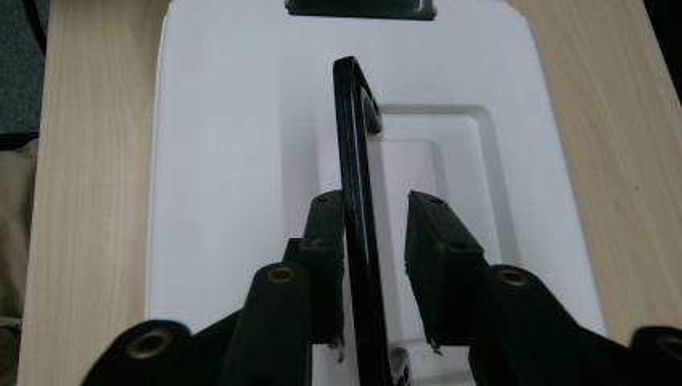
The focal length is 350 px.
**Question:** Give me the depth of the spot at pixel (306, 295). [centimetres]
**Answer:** roughly 6.3 centimetres

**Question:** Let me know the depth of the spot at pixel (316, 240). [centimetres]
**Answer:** roughly 7.6 centimetres

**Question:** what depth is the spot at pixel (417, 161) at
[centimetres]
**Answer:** roughly 15.0 centimetres

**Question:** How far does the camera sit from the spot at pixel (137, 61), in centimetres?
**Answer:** roughly 29.0 centimetres

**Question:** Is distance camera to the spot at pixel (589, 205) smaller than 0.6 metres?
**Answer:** yes

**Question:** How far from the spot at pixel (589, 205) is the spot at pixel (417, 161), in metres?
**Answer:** roughly 0.265 metres

